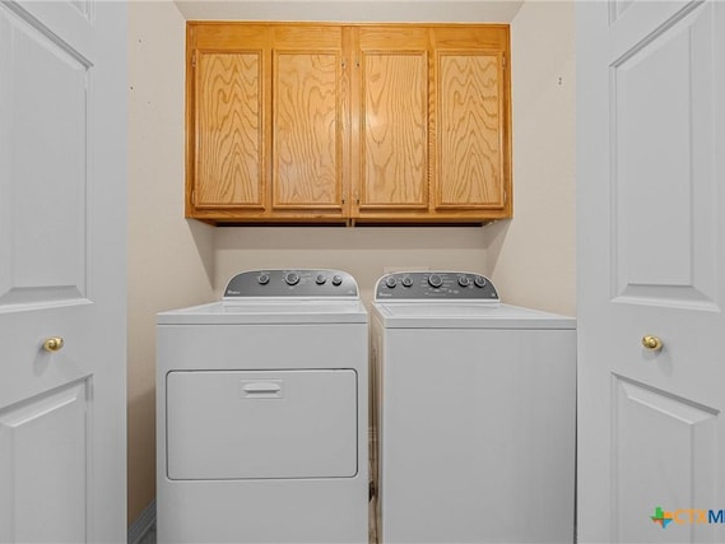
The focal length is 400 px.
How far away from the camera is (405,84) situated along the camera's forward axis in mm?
1985

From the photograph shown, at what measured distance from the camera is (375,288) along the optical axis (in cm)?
211

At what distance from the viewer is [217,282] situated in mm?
2263

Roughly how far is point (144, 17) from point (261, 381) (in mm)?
1485

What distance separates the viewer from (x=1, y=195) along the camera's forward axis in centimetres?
68

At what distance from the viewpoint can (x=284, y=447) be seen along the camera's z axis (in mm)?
1291

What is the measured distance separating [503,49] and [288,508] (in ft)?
7.28

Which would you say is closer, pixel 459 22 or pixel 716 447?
pixel 716 447

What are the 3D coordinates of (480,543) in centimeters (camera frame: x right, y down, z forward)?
(37, 85, 128)

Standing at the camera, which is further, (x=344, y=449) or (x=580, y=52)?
(x=344, y=449)

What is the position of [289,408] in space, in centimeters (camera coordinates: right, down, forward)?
(-24, 44, 129)

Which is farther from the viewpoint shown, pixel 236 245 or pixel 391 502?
pixel 236 245

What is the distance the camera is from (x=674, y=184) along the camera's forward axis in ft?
2.57

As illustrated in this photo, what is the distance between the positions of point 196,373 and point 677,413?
48.8 inches

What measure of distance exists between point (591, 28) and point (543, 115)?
0.68 meters

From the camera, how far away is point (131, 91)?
148cm

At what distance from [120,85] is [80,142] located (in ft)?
0.82

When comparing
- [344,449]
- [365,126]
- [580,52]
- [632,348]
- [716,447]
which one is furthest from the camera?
[365,126]

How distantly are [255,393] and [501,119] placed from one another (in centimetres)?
170

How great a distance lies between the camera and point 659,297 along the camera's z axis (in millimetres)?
819

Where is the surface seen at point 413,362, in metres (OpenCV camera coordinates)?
(0.16, 0.29, 1.28)

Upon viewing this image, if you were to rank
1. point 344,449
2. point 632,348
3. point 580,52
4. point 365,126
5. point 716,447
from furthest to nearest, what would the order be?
1. point 365,126
2. point 344,449
3. point 580,52
4. point 632,348
5. point 716,447

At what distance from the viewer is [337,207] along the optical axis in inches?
78.2
